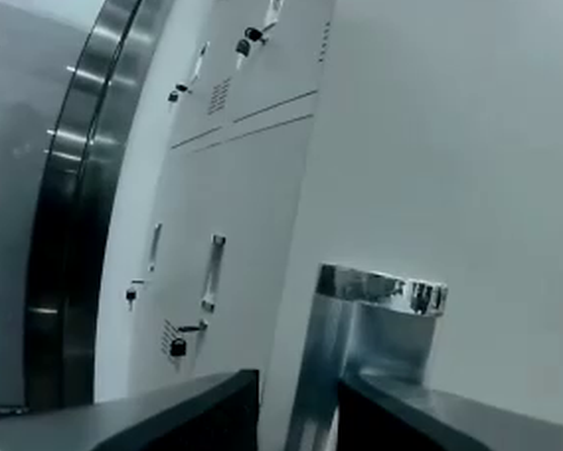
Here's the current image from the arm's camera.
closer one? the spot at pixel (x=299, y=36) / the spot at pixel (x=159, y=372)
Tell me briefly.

That would be the spot at pixel (x=299, y=36).

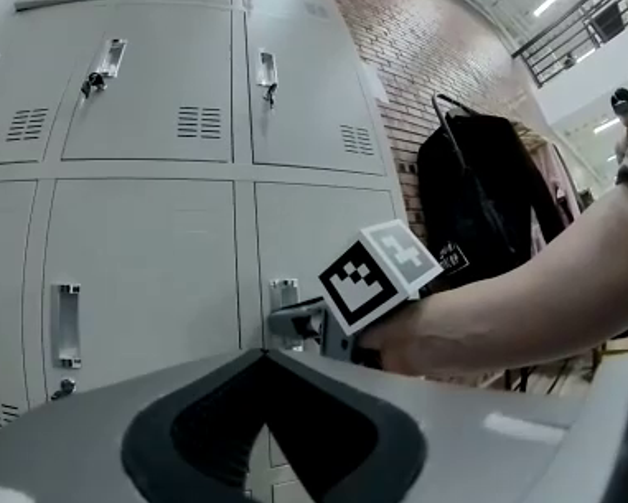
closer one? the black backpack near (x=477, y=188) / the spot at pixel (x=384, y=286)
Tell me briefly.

That would be the spot at pixel (x=384, y=286).

